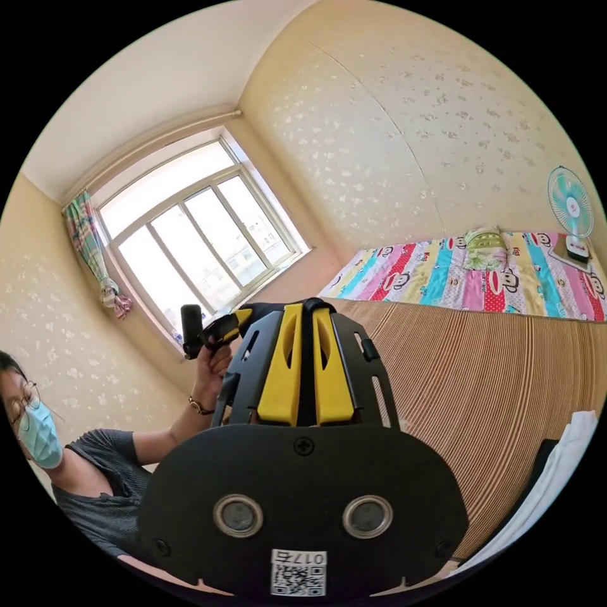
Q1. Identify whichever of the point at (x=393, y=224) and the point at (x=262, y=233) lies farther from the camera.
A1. the point at (x=262, y=233)

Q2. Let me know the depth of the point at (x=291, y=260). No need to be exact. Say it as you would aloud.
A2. two hundred two centimetres

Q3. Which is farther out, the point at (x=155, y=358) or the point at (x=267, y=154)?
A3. the point at (x=267, y=154)

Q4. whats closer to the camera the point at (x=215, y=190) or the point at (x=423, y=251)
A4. the point at (x=423, y=251)

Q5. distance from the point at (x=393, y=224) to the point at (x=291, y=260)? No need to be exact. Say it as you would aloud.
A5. one hundred seventeen centimetres

